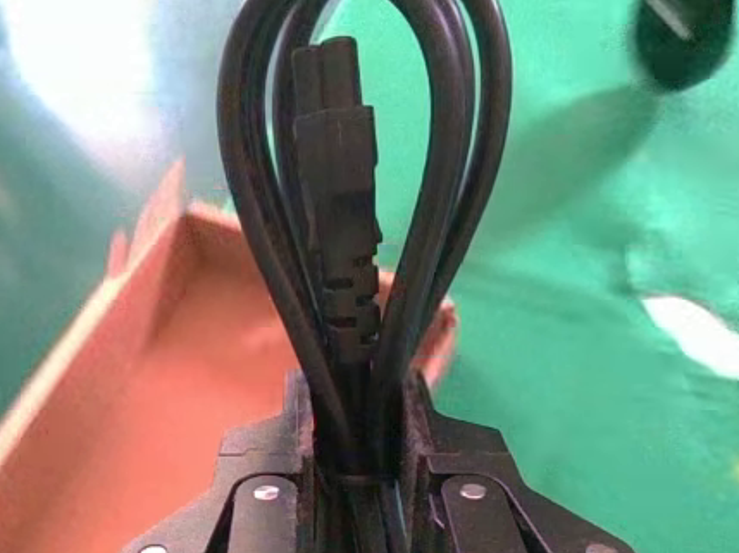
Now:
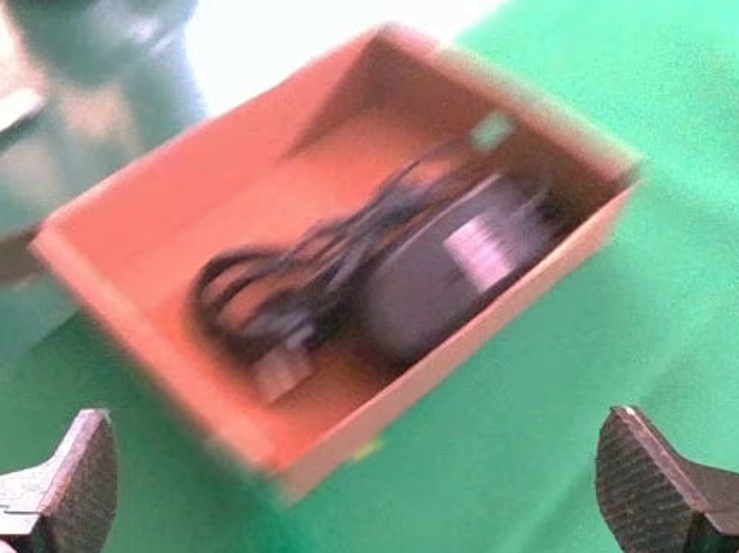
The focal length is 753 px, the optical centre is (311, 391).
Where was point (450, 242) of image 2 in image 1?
hidden
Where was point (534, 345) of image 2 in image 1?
hidden
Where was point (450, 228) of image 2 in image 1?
hidden
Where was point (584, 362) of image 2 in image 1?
hidden
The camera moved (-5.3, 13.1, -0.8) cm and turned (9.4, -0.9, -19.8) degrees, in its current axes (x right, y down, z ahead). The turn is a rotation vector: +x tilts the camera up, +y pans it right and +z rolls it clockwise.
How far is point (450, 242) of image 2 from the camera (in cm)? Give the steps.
In image 1: hidden, so can't triangulate
Depth ≈ 35.1 cm
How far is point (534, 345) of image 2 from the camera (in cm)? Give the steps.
In image 1: hidden, so can't triangulate
Depth ≈ 37.7 cm
